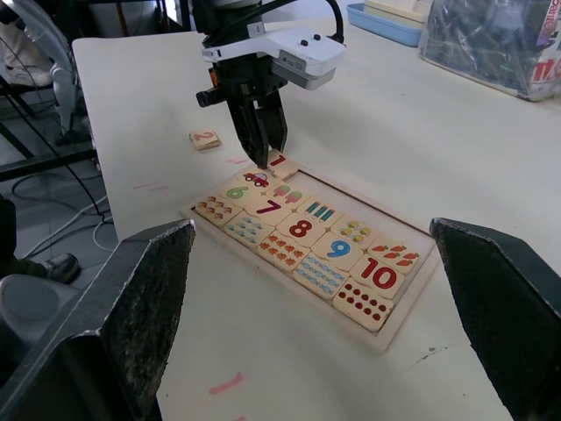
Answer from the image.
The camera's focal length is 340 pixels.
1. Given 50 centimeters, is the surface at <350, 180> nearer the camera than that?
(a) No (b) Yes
(b) Yes
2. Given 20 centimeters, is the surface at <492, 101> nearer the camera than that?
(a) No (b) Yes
(a) No
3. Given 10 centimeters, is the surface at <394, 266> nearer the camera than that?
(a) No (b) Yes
(a) No
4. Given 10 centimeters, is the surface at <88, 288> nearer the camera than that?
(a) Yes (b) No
(a) Yes
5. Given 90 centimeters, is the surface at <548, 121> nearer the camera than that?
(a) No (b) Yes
(b) Yes
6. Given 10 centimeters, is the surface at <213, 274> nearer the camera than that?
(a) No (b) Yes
(a) No
